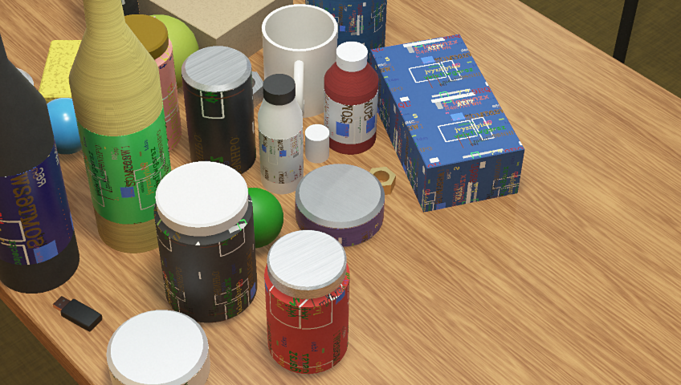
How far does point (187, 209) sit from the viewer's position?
100.0cm

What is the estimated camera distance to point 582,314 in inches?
42.98

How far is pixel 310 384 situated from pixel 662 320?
0.323 metres

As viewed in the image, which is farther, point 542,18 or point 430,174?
point 542,18

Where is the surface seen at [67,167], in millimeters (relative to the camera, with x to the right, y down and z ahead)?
(-273, -25, 1217)

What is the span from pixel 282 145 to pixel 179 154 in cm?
13.8

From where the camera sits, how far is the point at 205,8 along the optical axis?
1312 mm

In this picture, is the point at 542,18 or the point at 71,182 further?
the point at 542,18

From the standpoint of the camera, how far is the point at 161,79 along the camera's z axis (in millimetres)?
1160

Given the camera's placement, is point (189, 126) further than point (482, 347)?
Yes

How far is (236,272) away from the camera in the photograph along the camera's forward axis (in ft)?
3.413

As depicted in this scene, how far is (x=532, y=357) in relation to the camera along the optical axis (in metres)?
1.058

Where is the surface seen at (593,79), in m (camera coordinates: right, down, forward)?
(0.275, -0.124, 1.321)

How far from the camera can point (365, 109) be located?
119.5cm

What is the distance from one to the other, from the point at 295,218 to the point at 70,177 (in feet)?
0.765

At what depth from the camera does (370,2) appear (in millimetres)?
1250

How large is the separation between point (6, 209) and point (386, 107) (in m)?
0.405
